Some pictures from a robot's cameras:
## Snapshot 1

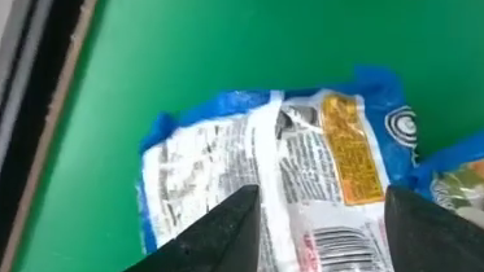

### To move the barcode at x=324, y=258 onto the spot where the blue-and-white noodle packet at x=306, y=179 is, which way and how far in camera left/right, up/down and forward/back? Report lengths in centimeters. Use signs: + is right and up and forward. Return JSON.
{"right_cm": -0.6, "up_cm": 2.7, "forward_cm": 0.1}

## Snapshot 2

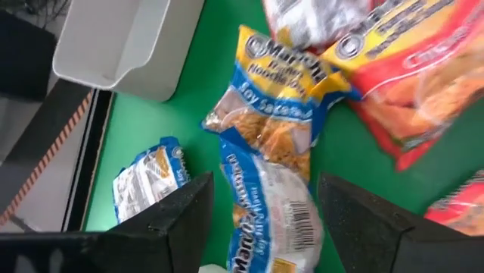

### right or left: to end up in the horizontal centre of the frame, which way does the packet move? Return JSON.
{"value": "left"}

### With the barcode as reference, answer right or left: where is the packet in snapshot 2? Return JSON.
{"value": "right"}

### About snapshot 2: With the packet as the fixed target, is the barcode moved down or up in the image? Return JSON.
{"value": "up"}

